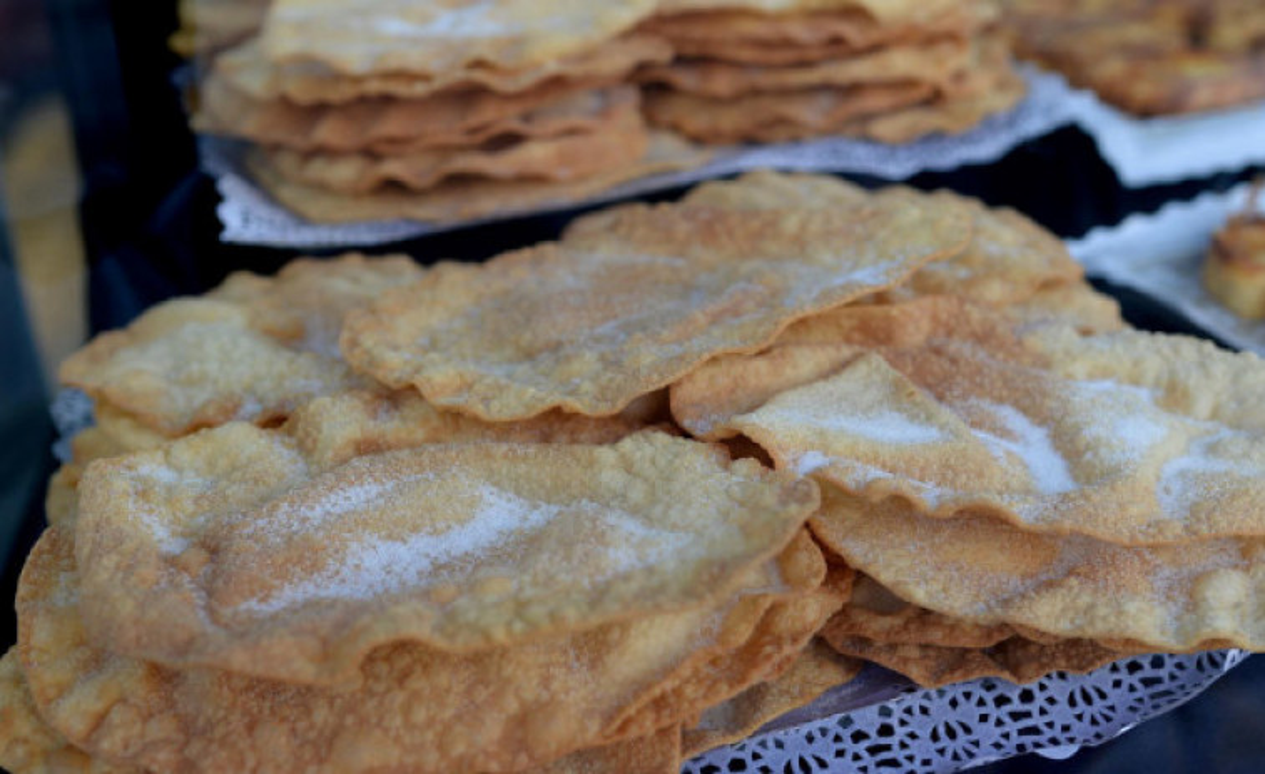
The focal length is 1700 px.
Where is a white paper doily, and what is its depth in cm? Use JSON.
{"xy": [814, 154], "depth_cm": 71.5}
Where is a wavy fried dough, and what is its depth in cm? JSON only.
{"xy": [408, 544], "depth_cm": 42.5}
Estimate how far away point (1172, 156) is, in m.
0.785
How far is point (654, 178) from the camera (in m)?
0.699
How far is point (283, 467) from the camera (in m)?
0.462
